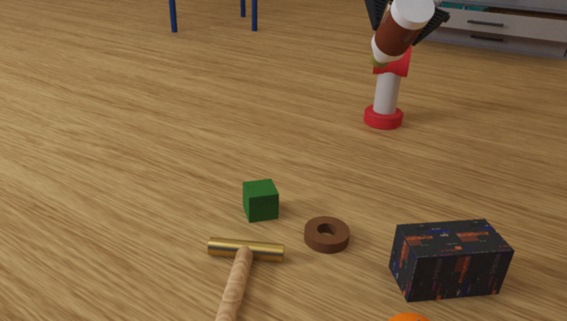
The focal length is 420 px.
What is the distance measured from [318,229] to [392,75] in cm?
49.8

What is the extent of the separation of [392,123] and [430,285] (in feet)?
1.842

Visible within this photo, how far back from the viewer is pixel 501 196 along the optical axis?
2.605ft

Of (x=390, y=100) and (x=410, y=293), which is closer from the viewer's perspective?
(x=410, y=293)

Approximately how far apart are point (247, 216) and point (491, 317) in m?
0.382

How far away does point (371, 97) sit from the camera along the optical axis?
1256mm

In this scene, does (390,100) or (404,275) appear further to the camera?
(390,100)

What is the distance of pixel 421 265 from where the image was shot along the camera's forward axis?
0.527 m

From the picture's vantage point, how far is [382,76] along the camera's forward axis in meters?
1.013

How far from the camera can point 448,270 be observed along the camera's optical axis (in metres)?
0.538

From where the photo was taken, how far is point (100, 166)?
2.783 feet

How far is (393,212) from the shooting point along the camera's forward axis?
73.9 centimetres

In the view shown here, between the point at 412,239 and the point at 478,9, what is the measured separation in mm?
1565

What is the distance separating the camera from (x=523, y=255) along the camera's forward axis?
2.124ft

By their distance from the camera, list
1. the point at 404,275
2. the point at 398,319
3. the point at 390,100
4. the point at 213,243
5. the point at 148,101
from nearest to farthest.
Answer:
the point at 398,319
the point at 404,275
the point at 213,243
the point at 390,100
the point at 148,101

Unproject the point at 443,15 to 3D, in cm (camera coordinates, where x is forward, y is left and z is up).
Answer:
(58.8, -22.4, 20.3)

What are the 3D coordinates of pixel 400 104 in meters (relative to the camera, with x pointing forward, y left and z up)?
(1.214, -0.339, 0.161)
